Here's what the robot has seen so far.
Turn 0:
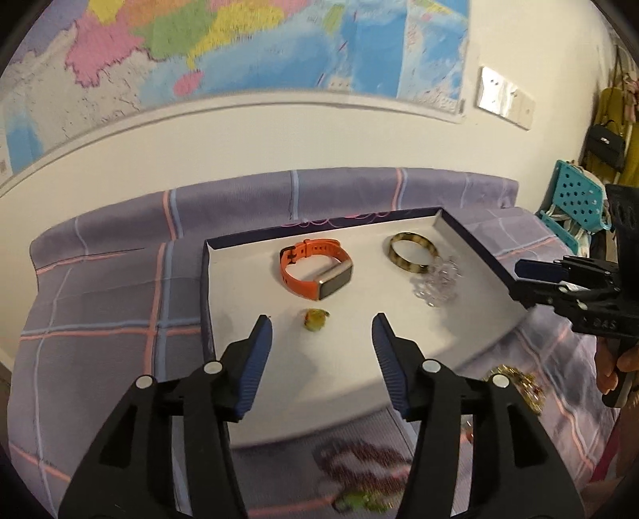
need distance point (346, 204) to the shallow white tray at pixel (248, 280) About 19.3 cm apart.
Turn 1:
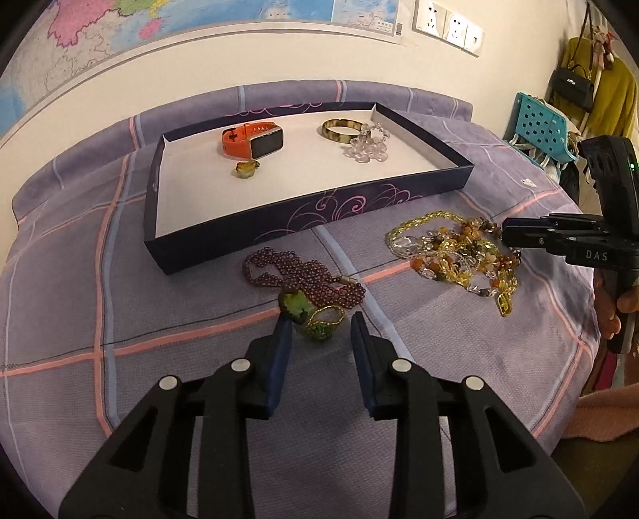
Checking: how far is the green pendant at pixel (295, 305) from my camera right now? About 12.8 cm from the camera.
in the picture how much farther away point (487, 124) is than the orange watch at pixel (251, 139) by 37.3 cm
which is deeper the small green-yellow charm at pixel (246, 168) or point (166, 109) Point (166, 109) is further away.
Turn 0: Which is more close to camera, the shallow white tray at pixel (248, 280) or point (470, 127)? The shallow white tray at pixel (248, 280).
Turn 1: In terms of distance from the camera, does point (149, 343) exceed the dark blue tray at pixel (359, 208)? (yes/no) no
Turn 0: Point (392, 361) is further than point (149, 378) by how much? 2.4 cm.
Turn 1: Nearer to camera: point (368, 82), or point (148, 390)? Point (148, 390) is closer.
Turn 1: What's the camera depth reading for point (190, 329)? Depth: 11.8 cm.
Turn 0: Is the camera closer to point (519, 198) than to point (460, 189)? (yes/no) no
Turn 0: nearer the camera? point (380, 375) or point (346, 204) I'd say point (380, 375).
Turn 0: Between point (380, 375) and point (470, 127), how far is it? About 44.7 cm.
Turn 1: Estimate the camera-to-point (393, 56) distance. 34.1 cm or so.
